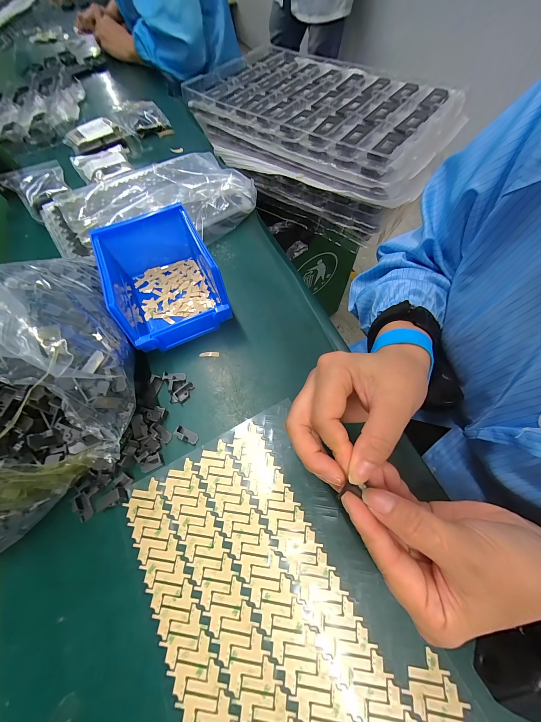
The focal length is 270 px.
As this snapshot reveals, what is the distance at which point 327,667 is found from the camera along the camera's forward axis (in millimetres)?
181

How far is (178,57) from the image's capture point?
583mm

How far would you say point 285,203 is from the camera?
0.572m

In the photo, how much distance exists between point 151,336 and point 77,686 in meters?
0.261

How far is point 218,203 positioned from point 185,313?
0.171m

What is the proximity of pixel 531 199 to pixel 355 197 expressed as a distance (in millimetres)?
359

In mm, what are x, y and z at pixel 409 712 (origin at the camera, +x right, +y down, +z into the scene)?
(89, 225, 171)

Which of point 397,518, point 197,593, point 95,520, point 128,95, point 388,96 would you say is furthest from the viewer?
point 128,95

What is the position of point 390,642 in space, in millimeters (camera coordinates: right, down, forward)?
(84, 196, 186)

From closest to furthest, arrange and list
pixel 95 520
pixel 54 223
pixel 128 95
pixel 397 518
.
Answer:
pixel 397 518 → pixel 95 520 → pixel 54 223 → pixel 128 95

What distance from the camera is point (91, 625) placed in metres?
0.196

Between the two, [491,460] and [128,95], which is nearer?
[491,460]

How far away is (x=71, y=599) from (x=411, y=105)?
830 mm

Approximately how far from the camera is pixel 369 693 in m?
0.175

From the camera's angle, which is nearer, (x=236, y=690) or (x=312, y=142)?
(x=236, y=690)

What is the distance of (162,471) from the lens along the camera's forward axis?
241mm

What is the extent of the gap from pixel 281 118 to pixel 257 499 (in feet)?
2.082

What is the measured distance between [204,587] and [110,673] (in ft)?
0.252

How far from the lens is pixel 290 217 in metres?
0.587

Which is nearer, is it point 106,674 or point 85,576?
point 106,674

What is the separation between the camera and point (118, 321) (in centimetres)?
24.6

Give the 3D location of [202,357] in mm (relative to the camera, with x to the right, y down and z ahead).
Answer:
(-75, -4, 291)

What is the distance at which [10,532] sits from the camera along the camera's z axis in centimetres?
20.0
